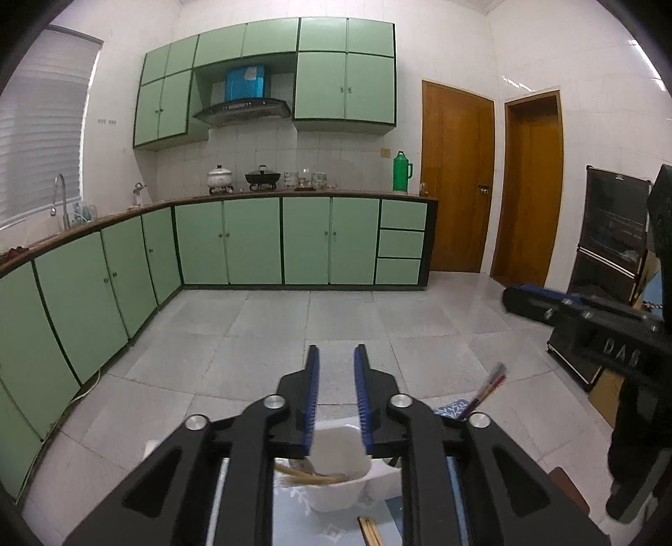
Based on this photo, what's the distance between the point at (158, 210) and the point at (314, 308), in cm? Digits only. 142
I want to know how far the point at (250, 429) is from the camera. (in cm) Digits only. 7
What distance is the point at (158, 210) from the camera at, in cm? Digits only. 155
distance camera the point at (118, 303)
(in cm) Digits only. 111
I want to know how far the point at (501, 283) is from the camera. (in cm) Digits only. 236
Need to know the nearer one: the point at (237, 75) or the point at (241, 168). point at (237, 75)
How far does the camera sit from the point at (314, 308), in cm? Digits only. 181
